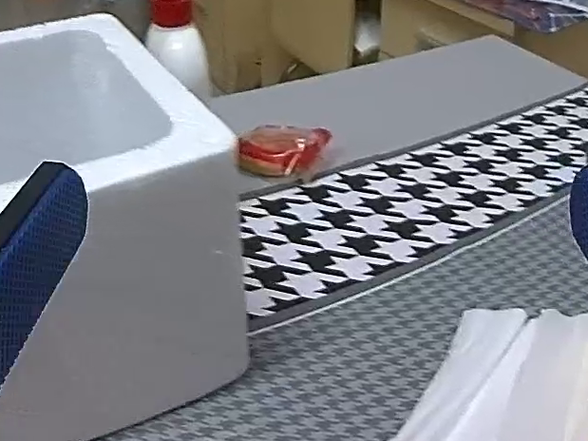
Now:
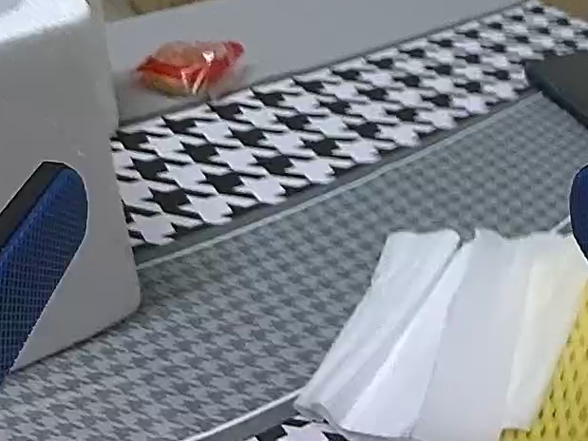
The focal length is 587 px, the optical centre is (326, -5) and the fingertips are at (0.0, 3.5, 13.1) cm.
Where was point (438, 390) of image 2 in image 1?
out of view
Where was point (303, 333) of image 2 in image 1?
[389, 394]
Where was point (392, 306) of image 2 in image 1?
[469, 372]
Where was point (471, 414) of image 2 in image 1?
out of view
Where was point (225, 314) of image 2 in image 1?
[321, 378]
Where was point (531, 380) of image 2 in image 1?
[582, 435]
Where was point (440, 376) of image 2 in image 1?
[507, 430]
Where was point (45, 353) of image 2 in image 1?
[159, 410]
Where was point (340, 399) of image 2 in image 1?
out of view
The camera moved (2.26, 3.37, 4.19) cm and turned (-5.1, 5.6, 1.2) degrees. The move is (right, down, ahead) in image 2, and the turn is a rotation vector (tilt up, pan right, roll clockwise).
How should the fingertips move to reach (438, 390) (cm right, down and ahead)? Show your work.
In image 1: out of view, so can't triangulate
Depth: about 18.4 cm
Right of the camera: about 4.3 cm
Down from the camera: about 15.0 cm
From the fingertips = (right, down, depth) - fingertips = (4.3, 15.0, 18.4) - (0.0, 3.5, 13.1) = (4.3, 11.5, 5.3) cm
Between the fingers? no
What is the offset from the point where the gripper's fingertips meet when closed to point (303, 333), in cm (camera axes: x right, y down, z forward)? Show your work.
In image 1: (389, 394)
Lens distortion: too large to triangulate
Depth: about 24.4 cm
Right of the camera: about -1.1 cm
Down from the camera: about 15.9 cm
From the fingertips = (right, down, depth) - fingertips = (-1.1, 15.9, 24.4) - (0.0, 3.5, 13.1) = (-1.1, 12.4, 11.3) cm
Between the fingers? no
